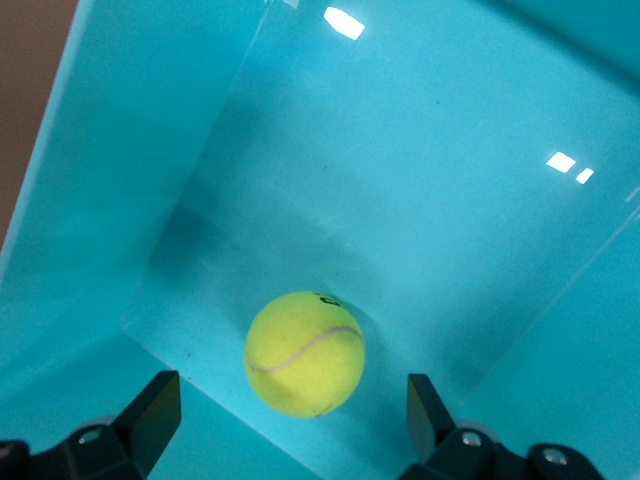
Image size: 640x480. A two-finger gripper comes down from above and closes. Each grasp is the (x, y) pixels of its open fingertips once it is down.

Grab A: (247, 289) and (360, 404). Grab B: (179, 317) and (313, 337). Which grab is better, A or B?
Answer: A

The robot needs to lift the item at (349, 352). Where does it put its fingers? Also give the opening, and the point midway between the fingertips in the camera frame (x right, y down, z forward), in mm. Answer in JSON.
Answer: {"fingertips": [[243, 304], [377, 383]], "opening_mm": 84, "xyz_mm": [-7, 55, 210]}

